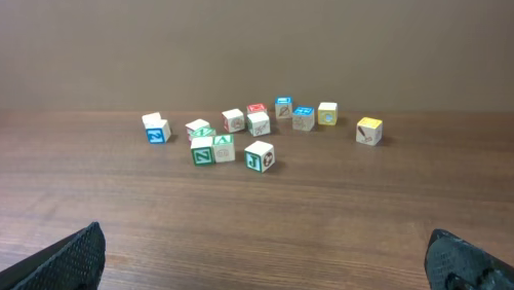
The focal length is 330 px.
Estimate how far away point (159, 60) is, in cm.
65.5
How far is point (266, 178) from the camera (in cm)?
45.1
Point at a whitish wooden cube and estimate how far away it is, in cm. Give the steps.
Pixel: (259, 153)
Endpoints: (244, 151), (274, 160)
Apparent size = sqrt((274 - 244)^2 + (160 - 151)^2) = 31 px
Physical size ≈ 4.3 cm
Depth = focal length * physical size / apparent size = 330 * 4.3 / 31 = 45.8 cm
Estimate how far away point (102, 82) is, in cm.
70.5
